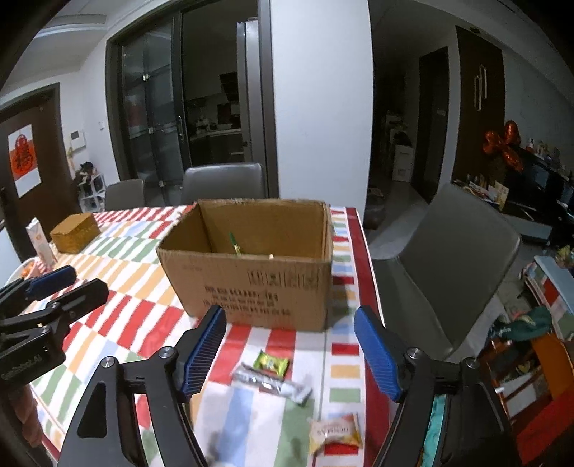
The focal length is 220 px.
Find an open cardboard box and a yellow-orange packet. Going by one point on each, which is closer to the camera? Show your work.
Open cardboard box: pixel (251, 280), depth ≈ 25.9 cm
Yellow-orange packet: pixel (335, 433), depth ≈ 17.2 cm
Depths: 17.2 < 25.9
Answer: yellow-orange packet
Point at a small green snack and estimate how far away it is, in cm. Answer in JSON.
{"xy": [272, 363], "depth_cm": 26.8}
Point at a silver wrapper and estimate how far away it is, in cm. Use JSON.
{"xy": [273, 383], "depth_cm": 24.2}
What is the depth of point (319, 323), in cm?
30.1
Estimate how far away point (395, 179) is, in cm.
311.0
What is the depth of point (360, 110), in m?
1.08
